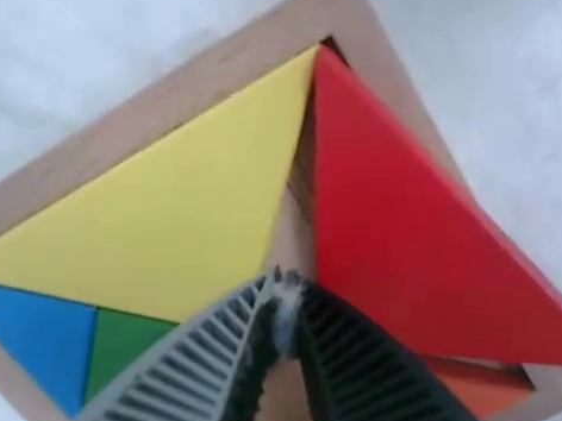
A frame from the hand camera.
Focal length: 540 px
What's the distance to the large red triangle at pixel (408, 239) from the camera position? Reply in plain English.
Its depth is about 0.116 m.

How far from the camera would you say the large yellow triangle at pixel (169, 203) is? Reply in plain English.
I'd estimate 0.121 m.

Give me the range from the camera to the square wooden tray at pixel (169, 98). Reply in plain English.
The depth is 0.115 m.

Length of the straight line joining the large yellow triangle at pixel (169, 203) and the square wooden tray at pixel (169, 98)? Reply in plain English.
0.023 m or so.

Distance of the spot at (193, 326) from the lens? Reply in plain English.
The spot at (193, 326) sits about 0.103 m away.

